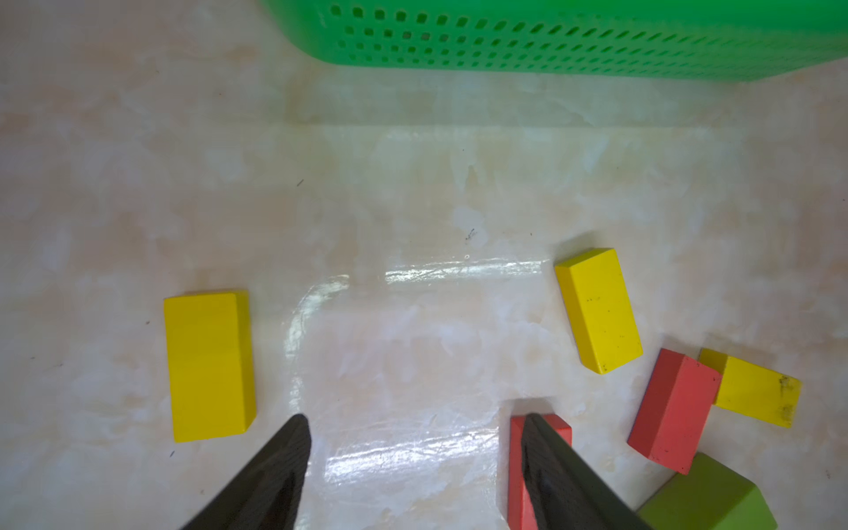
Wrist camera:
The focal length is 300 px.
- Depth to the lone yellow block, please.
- 133 mm.
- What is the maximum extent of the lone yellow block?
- 61 mm.
